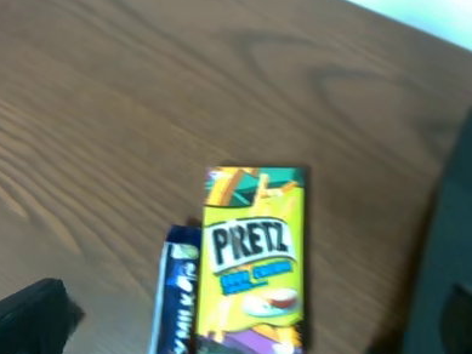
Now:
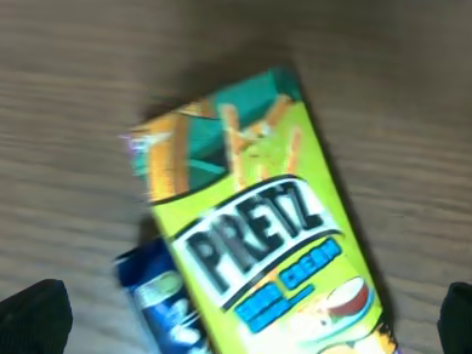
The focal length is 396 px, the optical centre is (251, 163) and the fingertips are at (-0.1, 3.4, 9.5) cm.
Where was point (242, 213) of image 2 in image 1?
[248, 228]
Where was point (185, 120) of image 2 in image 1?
[241, 173]
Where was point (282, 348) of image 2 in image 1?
[234, 311]
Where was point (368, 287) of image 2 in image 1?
[297, 299]
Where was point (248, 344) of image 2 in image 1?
[217, 300]
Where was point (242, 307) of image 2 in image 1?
[225, 277]
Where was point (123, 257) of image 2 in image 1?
[175, 226]
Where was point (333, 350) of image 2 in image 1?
[262, 327]
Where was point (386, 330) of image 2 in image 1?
[299, 331]
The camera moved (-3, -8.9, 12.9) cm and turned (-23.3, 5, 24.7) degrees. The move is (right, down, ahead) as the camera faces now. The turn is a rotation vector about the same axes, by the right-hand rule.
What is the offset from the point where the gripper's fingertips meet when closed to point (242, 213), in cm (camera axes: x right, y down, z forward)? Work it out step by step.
Same point in image 1: (248, 228)
Lens distortion: small
Corrected for the turn = (248, 228) rotated by (23.3, -5, -24.7) degrees = (207, 72)
Shift in y = 72 − 213 = -141 px
Pixels from centre = 72 − 163 = -91 px
Depth = (focal length × move down − pixels from centre × move ahead) ÷ shift = (396 × (-8.9) − (-91) × 12.9) ÷ (-141) = (-3524.4 − (-1173.9)) ÷ (-141) = -2350.5 ÷ (-141) = 16.7 cm
Right of the camera = (x − centre x) × depth ÷ focal length = (242 − 251) × 16.7 ÷ 396 = -0.4 cm
Down from the camera = (y − centre y) × depth ÷ focal length = (213 − 163) × 16.7 ÷ 396 = 2.1 cm
Offset = (right, down, depth) − fingertips = (-0.4, 2.1, 16.7) − (-0.1, 3.4, 9.5) = (-0.3, -1.3, 7.2) cm
Would the fingertips close on that exact spot? no
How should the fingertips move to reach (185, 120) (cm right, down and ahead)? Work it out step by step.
Same point in image 1: (241, 173)
Lens distortion: small
Corrected for the turn = (241, 173) rotated by (23.3, -5, -24.7) degrees = (174, 21)
Shift in y = 21 − 120 = -99 px
Pixels from centre = 21 − 163 = -142 px
Depth = (focal length × move down − pixels from centre × move ahead) ÷ shift = (396 × (-8.9) − (-142) × 12.9) ÷ (-99) = (-3524.4 − (-1831.8)) ÷ (-99) = -1692.6 ÷ (-99) = 17.1 cm
Right of the camera = (x − centre x) × depth ÷ focal length = (185 − 251) × 17.1 ÷ 396 = -2.9 cm
Down from the camera = (y − centre y) × depth ÷ focal length = (120 − 163) × 17.1 ÷ 396 = -1.9 cm
Offset = (right, down, depth) − fingertips = (-2.9, -1.9, 17.1) − (-0.1, 3.4, 9.5) = (-2.8, -5.3, 7.6) cm
Would the fingertips close on that exact spot? no
